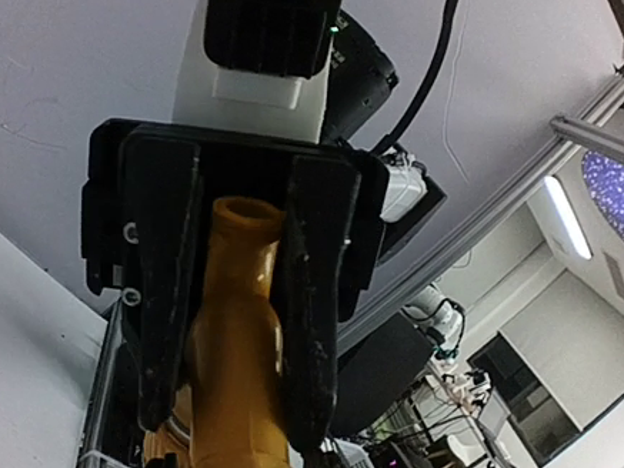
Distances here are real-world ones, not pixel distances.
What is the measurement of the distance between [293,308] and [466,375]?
9.312 feet

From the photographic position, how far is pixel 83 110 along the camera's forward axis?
57.3 cm

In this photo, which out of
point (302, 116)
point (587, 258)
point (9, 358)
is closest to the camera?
point (302, 116)

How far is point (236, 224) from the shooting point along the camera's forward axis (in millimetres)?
122

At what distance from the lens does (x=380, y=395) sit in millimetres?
1601

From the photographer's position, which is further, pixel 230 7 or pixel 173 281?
pixel 230 7

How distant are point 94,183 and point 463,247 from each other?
697 mm

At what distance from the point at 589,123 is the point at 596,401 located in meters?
4.331

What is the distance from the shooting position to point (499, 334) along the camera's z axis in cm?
520.6

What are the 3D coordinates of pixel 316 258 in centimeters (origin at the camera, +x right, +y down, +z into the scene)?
(0.1, 0.6, 11.2)

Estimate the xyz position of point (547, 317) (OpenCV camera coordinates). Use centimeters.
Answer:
(260.1, 90.6, 488.9)

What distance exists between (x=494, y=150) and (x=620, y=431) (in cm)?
427.3

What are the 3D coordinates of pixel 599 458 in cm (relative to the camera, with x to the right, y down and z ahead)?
(262.8, 198.0, 355.5)

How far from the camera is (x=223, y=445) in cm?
7.1

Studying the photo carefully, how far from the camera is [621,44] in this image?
2.321ft

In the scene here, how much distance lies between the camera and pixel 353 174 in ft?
0.454

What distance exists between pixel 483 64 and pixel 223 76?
0.618 metres

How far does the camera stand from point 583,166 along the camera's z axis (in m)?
2.858

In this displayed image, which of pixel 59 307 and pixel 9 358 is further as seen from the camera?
pixel 59 307

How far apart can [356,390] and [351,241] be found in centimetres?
144.4

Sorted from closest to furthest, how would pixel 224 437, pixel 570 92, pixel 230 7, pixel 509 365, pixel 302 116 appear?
pixel 224 437 < pixel 230 7 < pixel 302 116 < pixel 570 92 < pixel 509 365

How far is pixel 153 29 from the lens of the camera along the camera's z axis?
0.559m

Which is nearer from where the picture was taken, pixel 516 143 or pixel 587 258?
pixel 516 143
